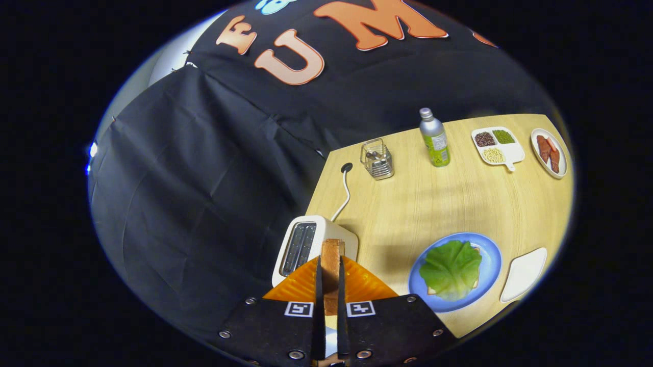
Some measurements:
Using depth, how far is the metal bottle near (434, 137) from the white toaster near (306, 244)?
about 0.395 m
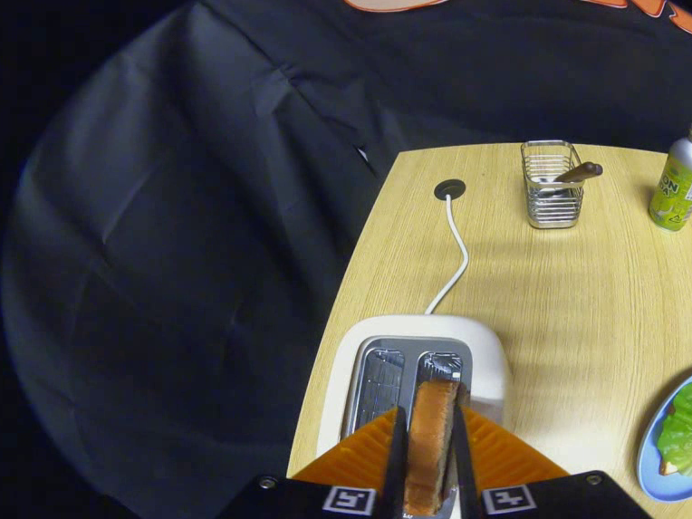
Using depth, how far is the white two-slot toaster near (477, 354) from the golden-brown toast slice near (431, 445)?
about 0.079 m
